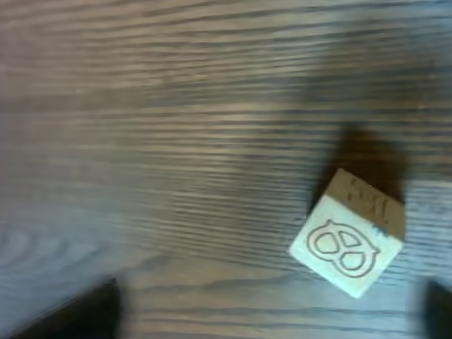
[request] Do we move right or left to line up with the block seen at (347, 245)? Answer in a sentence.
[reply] For alignment with the block seen at (347, 245), the direction of travel is right.
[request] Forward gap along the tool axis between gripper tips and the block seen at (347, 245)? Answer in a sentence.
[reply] To be level with the block seen at (347, 245), the gripper must still advance 1.9 centimeters.
